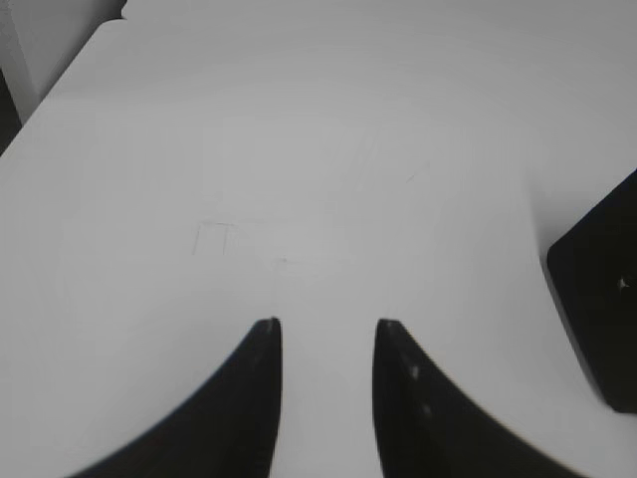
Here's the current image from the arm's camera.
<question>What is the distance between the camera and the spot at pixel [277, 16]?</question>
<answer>24 inches</answer>
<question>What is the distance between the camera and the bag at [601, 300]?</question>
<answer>13 inches</answer>
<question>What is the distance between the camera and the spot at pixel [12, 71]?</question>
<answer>16 inches</answer>
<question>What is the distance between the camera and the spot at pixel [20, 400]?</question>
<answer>11 inches</answer>
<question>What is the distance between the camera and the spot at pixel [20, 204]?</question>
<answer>15 inches</answer>
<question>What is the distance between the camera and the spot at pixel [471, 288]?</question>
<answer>14 inches</answer>
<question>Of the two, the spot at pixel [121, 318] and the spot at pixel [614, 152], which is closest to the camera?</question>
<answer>the spot at pixel [121, 318]</answer>
